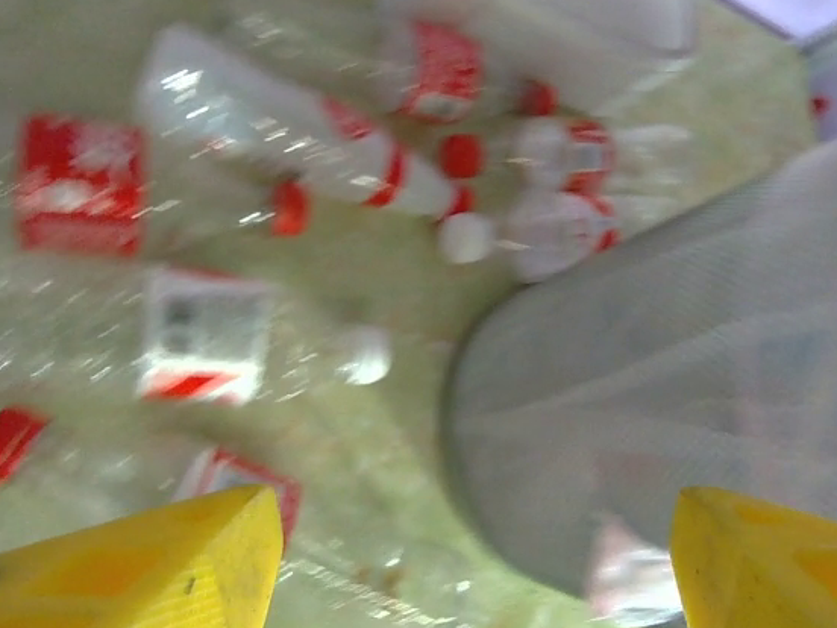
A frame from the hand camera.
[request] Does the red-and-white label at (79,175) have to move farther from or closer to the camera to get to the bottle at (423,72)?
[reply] farther
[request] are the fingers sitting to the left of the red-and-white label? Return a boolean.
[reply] false
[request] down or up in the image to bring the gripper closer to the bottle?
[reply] up
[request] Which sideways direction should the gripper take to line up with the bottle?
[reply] left
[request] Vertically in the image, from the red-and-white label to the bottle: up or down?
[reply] up
